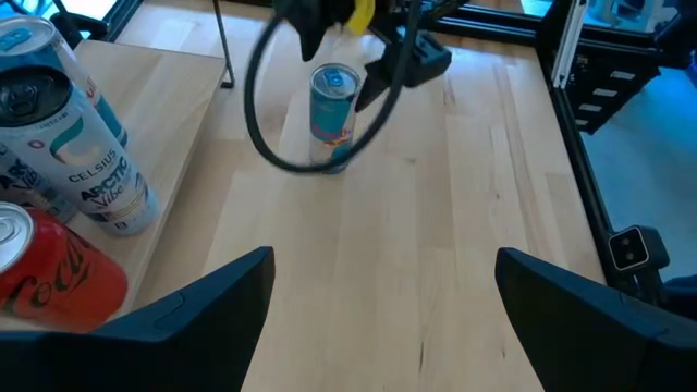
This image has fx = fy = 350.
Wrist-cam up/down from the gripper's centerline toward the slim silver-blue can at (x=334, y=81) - up
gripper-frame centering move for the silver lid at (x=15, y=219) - 21.8 centimeters to the left; 3.0 centimeters down
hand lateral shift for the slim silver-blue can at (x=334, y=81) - 2.8 centimeters to the left
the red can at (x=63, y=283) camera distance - 23.5 centimeters
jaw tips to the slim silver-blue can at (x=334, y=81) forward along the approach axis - 28.2 centimeters
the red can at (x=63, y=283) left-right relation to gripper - left
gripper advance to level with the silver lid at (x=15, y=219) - 10.1 centimeters
